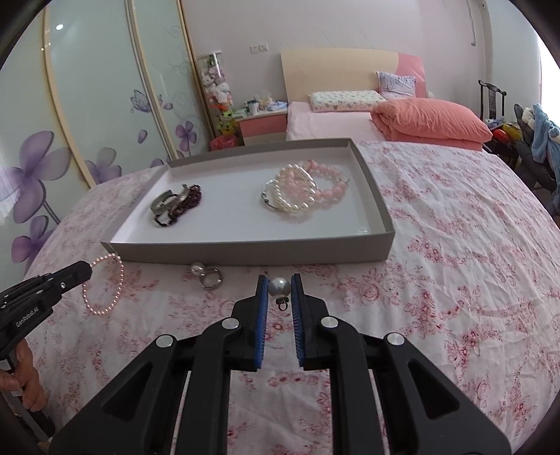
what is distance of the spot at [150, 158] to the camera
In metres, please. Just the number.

1.268

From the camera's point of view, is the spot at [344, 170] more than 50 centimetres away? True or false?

False.

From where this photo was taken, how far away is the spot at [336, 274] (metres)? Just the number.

0.172

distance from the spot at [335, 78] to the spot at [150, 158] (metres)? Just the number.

1.763

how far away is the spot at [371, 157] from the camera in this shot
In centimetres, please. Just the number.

31.1

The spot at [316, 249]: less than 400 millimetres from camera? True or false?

True.

